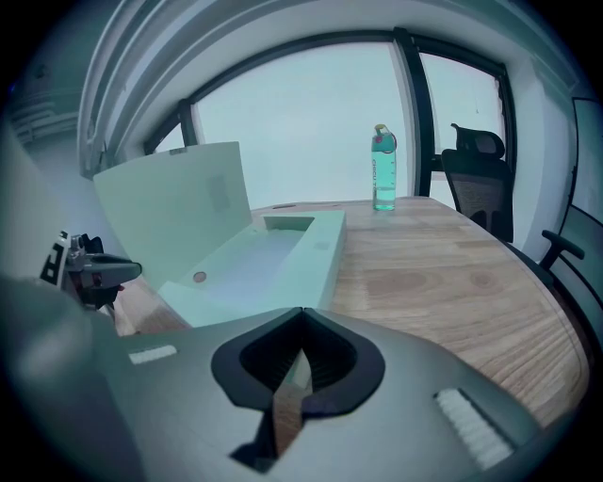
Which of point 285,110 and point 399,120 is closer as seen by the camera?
point 399,120

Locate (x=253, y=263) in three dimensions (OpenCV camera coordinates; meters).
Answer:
(-0.094, 0.049, 0.256)

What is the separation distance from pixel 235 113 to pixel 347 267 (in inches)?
48.78

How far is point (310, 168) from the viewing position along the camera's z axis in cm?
87.2

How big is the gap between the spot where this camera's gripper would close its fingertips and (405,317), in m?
0.14

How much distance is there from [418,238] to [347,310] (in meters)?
0.24

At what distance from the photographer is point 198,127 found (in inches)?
33.91

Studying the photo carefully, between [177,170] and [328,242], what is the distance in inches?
12.32

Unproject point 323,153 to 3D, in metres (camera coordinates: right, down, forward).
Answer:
(0.124, -0.521, 0.808)

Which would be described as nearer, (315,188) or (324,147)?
(324,147)

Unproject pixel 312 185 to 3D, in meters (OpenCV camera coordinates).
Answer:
(0.058, -0.347, 0.928)

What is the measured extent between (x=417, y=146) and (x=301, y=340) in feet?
3.32

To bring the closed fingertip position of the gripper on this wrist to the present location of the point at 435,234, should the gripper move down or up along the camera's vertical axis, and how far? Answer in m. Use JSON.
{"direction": "up", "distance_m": 0.058}

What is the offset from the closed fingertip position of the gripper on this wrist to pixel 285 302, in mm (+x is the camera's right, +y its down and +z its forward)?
(-10, 10, 22)

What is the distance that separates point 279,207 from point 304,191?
350 millimetres

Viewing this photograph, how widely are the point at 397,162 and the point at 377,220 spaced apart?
0.65 metres

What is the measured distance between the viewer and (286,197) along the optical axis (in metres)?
1.01

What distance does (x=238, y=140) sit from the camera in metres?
0.88

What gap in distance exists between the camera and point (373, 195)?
0.44 m

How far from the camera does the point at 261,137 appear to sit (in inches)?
32.97

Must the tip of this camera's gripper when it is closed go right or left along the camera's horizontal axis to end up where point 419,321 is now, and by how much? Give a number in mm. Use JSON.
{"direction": "right", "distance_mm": 142}

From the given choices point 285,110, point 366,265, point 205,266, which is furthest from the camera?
point 285,110

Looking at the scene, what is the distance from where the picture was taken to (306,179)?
0.91 metres

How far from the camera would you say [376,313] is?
0.490ft

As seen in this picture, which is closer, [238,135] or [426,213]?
[426,213]

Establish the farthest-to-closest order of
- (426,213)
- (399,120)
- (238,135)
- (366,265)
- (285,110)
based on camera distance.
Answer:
(238,135) → (285,110) → (399,120) → (426,213) → (366,265)

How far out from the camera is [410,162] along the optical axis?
2.283 ft
